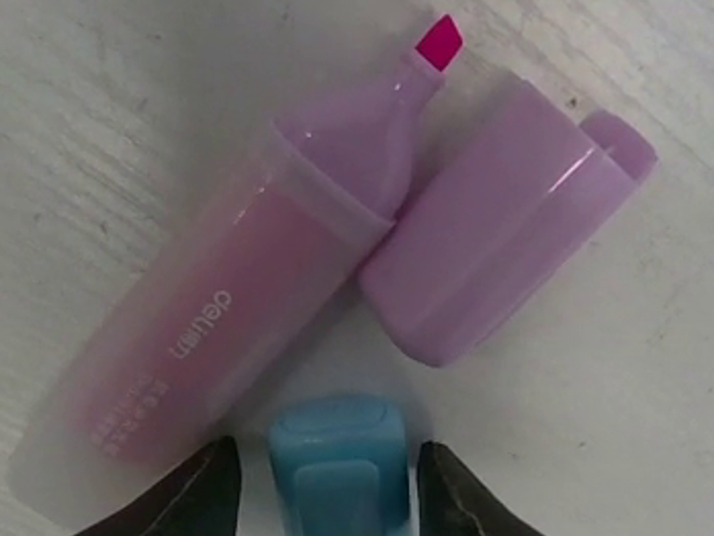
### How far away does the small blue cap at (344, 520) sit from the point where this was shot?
13.3 centimetres

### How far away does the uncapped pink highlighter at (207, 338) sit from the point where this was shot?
12.4 centimetres

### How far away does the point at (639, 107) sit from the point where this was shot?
12.5 centimetres

